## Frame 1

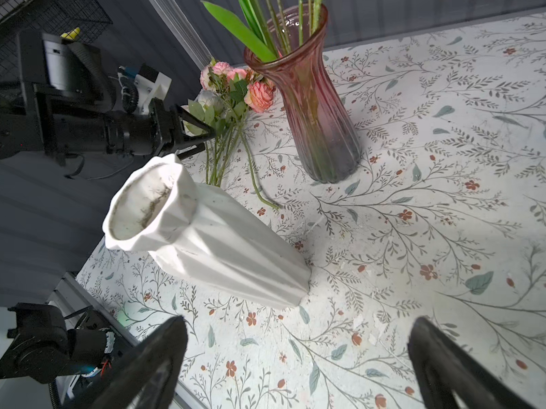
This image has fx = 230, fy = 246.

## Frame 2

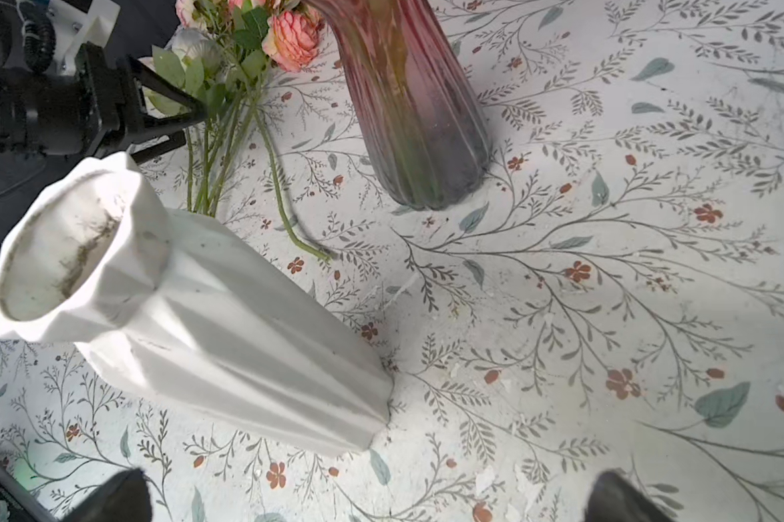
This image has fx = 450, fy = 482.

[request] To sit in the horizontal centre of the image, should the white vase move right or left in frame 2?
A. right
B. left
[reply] A
